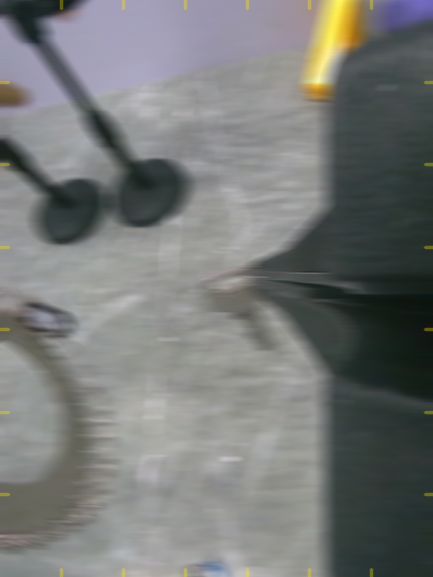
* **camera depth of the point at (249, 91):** 57 centimetres
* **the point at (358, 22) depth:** 51 centimetres
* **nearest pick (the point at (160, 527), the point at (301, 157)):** The point at (160, 527)
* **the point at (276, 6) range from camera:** 53 centimetres
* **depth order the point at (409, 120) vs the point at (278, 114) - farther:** The point at (278, 114)
